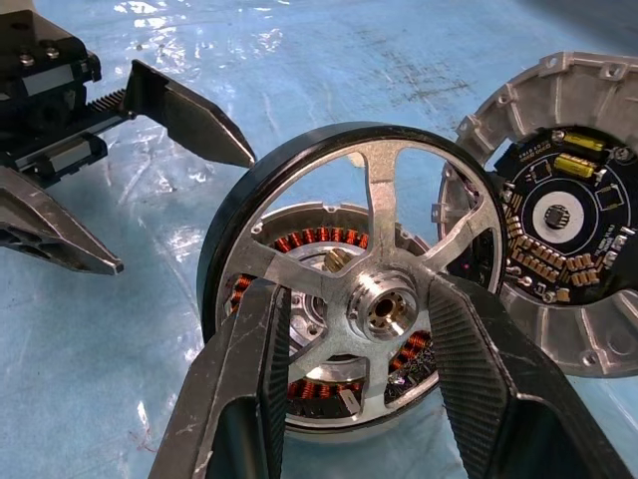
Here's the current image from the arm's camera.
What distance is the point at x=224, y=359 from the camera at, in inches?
Roughly 2.6 in from the viewpoint.
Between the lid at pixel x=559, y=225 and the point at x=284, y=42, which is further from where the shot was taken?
Looks like the point at x=284, y=42.
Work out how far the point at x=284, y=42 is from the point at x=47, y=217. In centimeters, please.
About 26.8 cm, straight-line.
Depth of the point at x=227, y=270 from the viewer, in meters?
It's about 0.090 m away.
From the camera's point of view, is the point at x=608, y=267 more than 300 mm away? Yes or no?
no
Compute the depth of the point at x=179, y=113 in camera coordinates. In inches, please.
7.1 in.
